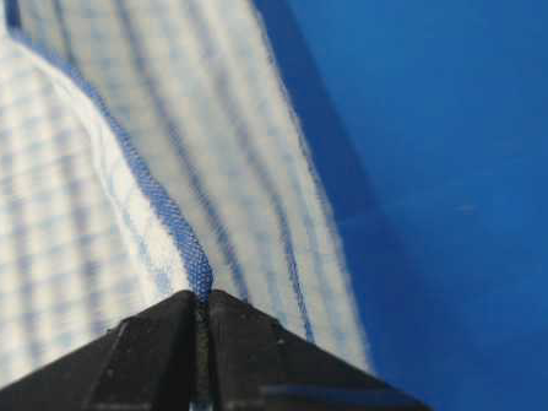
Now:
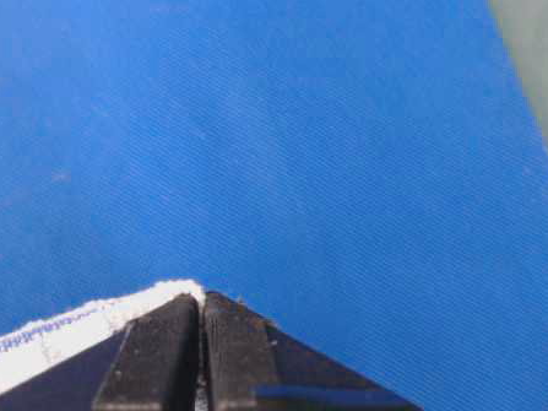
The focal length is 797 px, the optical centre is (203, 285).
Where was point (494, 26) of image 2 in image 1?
out of view
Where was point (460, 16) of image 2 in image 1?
out of view
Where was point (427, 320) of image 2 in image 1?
out of view
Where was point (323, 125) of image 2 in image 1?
out of view
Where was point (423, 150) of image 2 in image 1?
out of view
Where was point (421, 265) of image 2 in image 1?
out of view
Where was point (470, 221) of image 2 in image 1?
out of view
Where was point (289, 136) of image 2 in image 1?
out of view
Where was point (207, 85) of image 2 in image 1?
out of view
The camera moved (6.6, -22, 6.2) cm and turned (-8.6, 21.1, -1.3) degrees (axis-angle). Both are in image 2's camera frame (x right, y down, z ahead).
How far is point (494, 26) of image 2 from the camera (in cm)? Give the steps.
Match in image 1: out of view, so can't triangulate
Estimated depth: about 29.9 cm
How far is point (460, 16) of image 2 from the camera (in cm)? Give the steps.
Match in image 1: out of view, so can't triangulate
Estimated depth: about 30.0 cm
